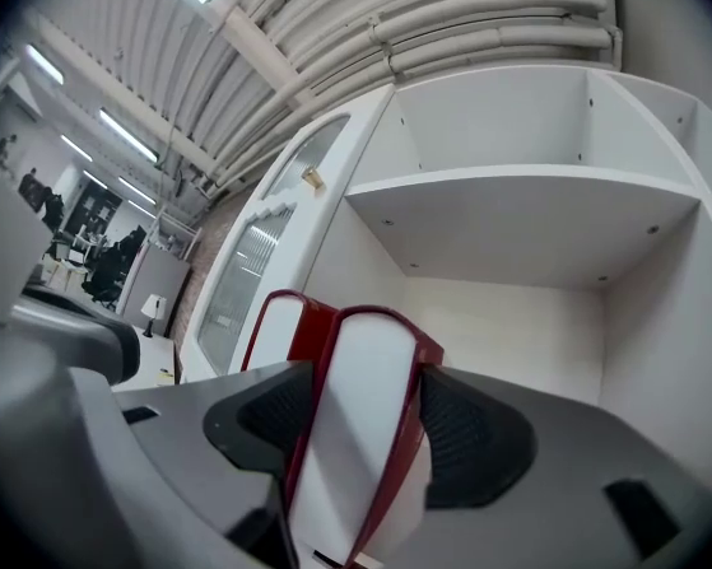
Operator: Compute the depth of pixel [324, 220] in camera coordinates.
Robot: Looks like 7.7in.
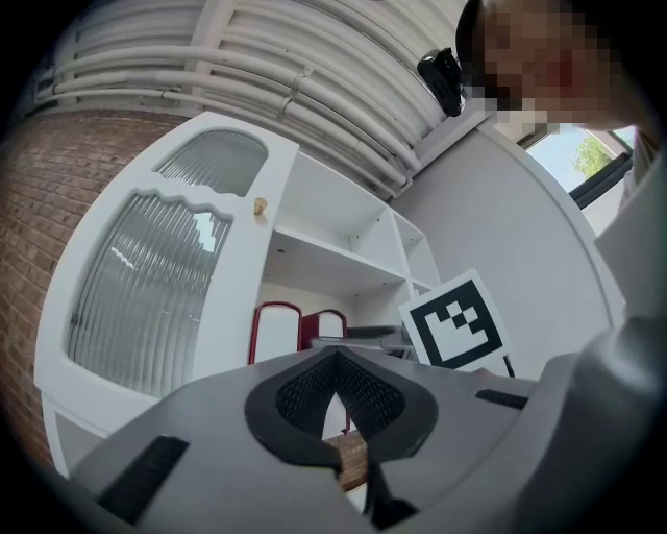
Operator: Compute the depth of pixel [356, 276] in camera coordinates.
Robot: Looks like 16.3in.
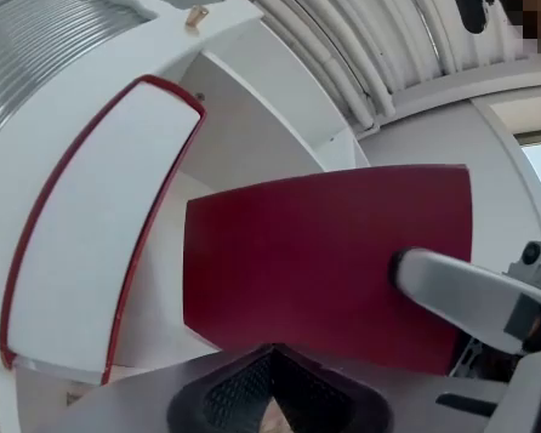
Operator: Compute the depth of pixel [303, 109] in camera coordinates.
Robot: Looks like 20.9in.
